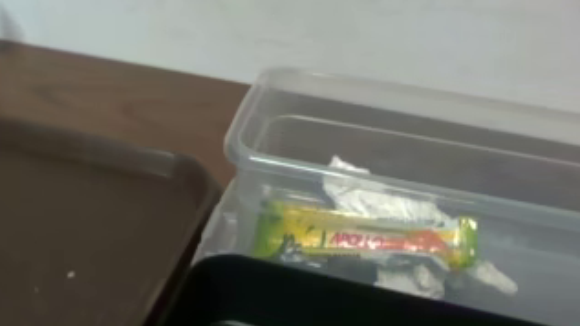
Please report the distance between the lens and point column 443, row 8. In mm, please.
approximately 565 millimetres
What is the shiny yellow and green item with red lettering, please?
A snack wrapper or packet
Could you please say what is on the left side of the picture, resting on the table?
It is a dark brown tray with raised edges.
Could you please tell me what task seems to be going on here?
It looks like items such as wrappers and crumpled paper are being sorted or cleared into a container.
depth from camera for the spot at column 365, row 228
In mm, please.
approximately 333 millimetres
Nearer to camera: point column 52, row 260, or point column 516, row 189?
point column 52, row 260
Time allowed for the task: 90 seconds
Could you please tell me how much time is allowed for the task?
90 seconds
